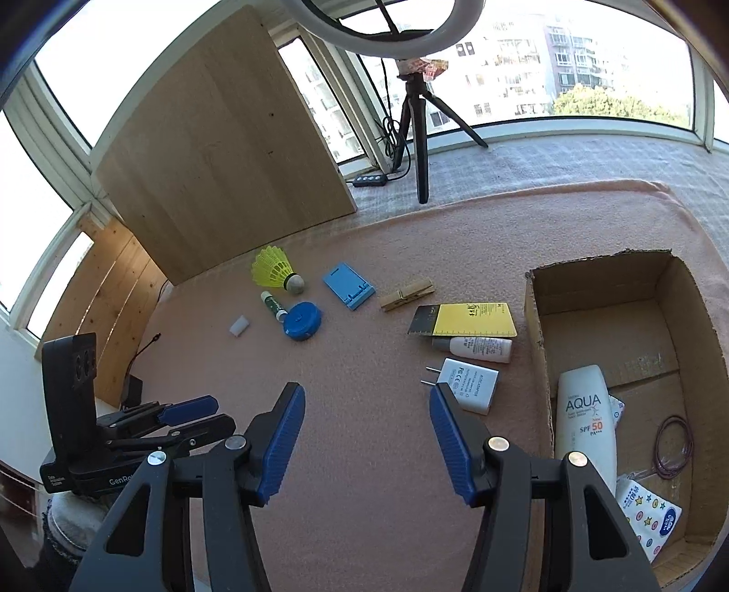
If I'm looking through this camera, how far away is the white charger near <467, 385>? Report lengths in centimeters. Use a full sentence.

Looking through the camera, the white charger near <467, 385> is about 20.5 cm away.

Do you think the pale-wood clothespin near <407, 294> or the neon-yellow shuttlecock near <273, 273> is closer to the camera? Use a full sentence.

Between the pale-wood clothespin near <407, 294> and the neon-yellow shuttlecock near <273, 273>, the one that comes first in depth is the pale-wood clothespin.

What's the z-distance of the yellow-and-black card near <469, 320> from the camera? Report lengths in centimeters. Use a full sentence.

The depth of the yellow-and-black card near <469, 320> is 24.5 cm.

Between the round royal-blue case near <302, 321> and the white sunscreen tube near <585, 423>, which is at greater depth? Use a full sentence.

Seen from the camera, of the round royal-blue case near <302, 321> and the white sunscreen tube near <585, 423> the further one is the round royal-blue case.

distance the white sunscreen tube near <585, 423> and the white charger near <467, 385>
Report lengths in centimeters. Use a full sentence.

The estimated distance from the white charger near <467, 385> to the white sunscreen tube near <585, 423> is 9.9 cm.

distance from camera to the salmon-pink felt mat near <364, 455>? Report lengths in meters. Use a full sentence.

The salmon-pink felt mat near <364, 455> appears at a camera distance of 0.228 m.

